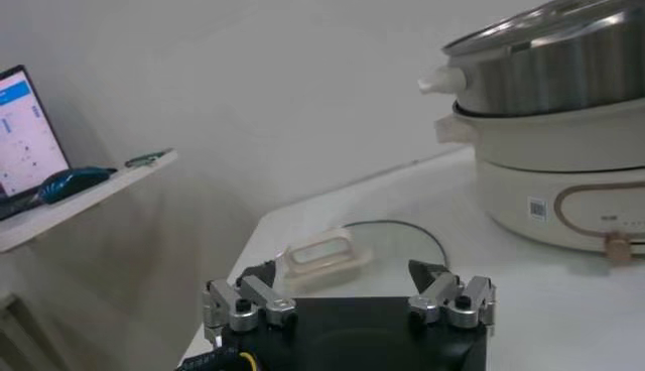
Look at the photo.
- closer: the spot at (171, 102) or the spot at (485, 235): the spot at (485, 235)
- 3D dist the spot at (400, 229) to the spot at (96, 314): 99.6 cm
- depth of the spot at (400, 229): 48.4 cm
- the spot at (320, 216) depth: 63.3 cm
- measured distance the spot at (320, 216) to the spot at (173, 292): 55.8 cm
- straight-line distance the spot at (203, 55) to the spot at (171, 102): 12.9 cm
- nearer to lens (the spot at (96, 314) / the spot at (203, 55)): the spot at (203, 55)
